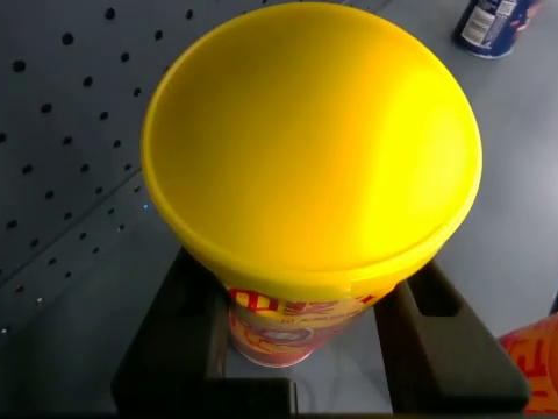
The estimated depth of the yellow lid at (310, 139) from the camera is 0.067 m.
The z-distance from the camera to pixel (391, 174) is 0.066 m.
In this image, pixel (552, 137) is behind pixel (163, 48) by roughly 0.131 m.
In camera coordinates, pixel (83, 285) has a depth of 0.274 m.
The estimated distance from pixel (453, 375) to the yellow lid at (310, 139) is 0.048 m.
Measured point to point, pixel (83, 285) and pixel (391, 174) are 0.272 m apart.
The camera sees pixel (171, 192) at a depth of 0.065 m.
